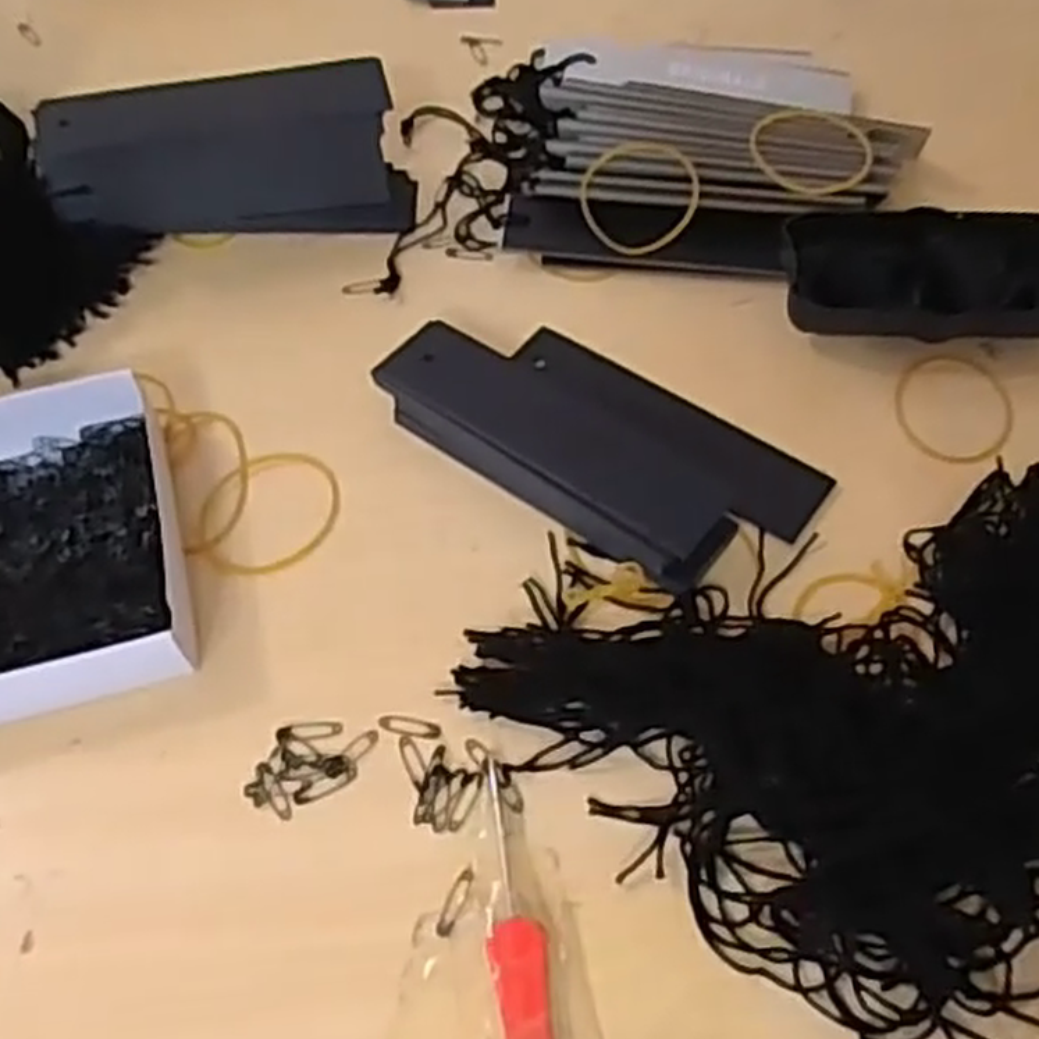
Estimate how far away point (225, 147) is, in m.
0.431
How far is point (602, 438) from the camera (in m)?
0.374
